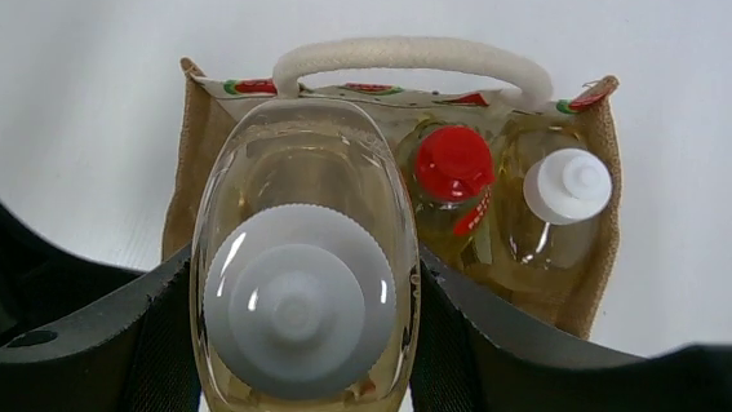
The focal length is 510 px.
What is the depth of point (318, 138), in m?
0.128
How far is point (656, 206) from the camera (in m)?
0.377
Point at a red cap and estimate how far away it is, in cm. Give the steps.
Location: (455, 165)
Endpoints: (414, 173), (490, 154)
Size in the image = √((490 − 414)² + (173 − 154)²) = 78 px
Real size ≈ 3.1 cm
Distance from the camera = focal length × real size ÷ size in the image = 510 × 3.1 ÷ 78 = 20.3 cm
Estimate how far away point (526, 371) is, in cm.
5.9
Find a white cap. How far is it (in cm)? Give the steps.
Location: (567, 189)
Endpoints: (529, 206), (605, 168)
Size in the image = √((605 − 529)² + (206 − 168)²) = 85 px
Real size ≈ 3.3 cm
Distance from the camera = focal length × real size ÷ size in the image = 510 × 3.3 ÷ 85 = 19.8 cm
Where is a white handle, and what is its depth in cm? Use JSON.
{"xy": [431, 53], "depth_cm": 14.6}
